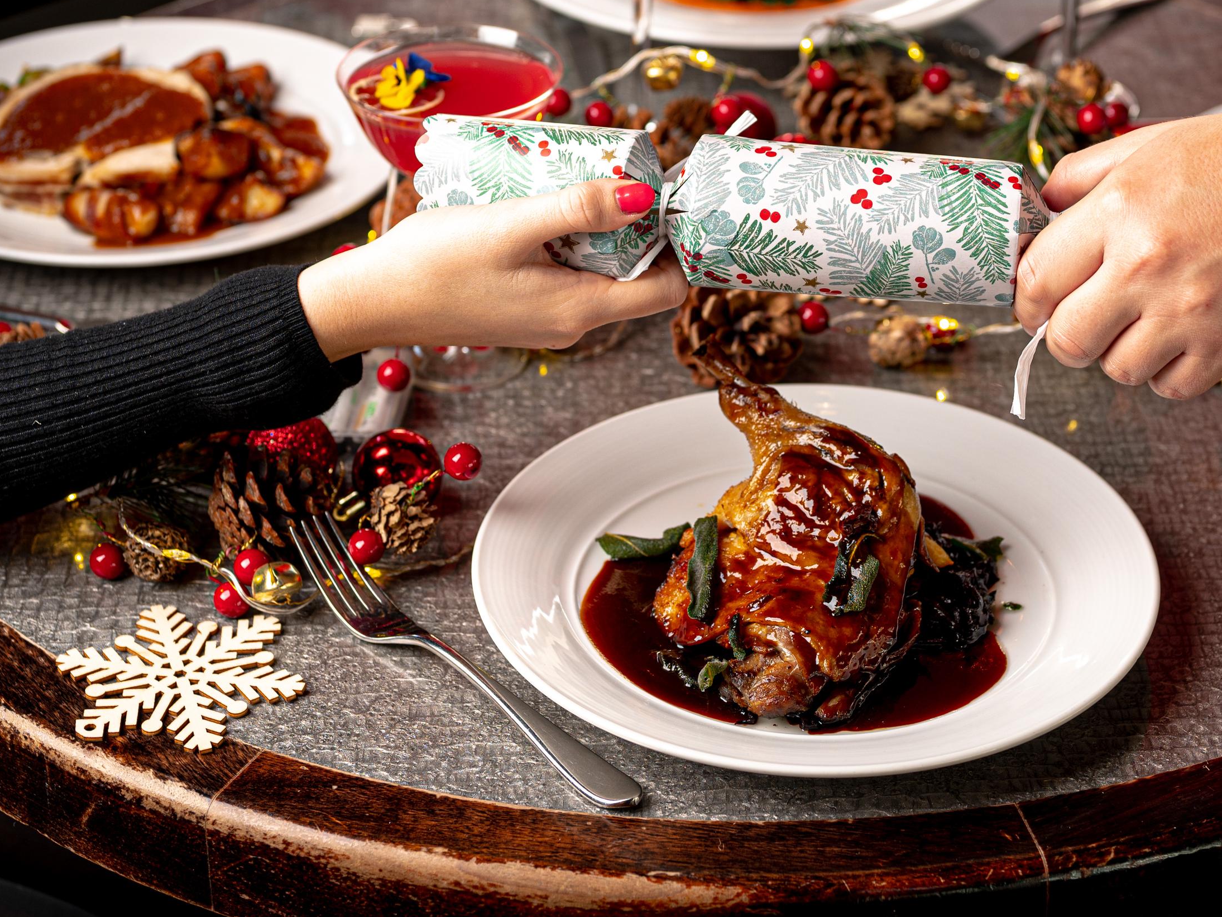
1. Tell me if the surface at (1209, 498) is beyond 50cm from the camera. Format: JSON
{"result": true}
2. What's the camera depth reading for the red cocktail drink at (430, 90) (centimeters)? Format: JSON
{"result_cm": 109.4}
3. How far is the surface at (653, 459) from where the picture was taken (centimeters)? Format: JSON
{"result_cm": 100.7}
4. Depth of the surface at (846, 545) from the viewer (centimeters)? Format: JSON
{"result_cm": 89.8}
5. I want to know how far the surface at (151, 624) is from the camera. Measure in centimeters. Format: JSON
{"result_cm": 94.1}
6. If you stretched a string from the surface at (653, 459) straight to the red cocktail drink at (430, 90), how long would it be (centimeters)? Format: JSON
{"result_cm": 21.0}
